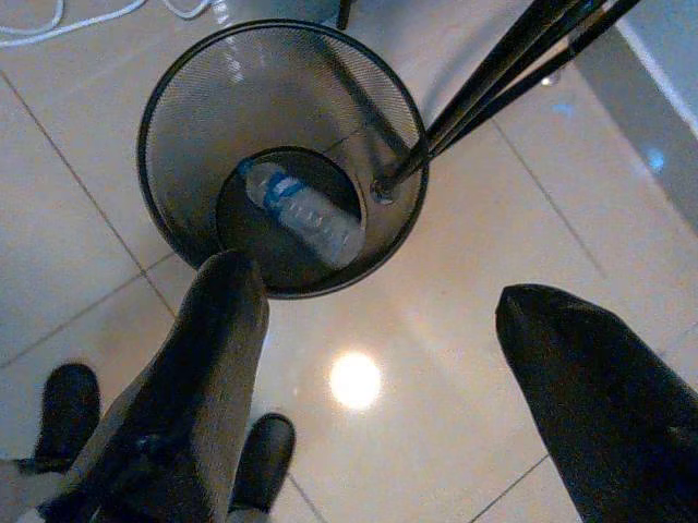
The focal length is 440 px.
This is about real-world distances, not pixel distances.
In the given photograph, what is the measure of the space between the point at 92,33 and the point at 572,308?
0.741 m

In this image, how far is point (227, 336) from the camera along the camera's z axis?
0.071 meters

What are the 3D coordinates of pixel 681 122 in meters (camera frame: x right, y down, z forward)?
(0.484, -0.194, 0.635)

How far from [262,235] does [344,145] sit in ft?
0.536

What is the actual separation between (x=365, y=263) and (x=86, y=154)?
0.432m

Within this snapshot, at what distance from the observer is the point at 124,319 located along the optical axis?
58.5 cm

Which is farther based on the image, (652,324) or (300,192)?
(652,324)

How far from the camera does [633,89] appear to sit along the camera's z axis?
0.660 metres

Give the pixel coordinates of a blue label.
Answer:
(286,190)

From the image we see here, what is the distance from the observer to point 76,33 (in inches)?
24.07

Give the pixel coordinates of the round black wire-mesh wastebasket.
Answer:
(185, 97)

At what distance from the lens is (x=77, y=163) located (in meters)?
0.599

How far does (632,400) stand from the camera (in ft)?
0.202

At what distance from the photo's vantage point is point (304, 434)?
0.603 metres

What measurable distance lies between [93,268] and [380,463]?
1.548 feet

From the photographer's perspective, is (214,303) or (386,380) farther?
(386,380)

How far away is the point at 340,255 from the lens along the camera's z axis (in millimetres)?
543

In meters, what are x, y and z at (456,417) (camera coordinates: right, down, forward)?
(0.155, 0.231, 0.627)

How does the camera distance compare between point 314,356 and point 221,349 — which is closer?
point 221,349
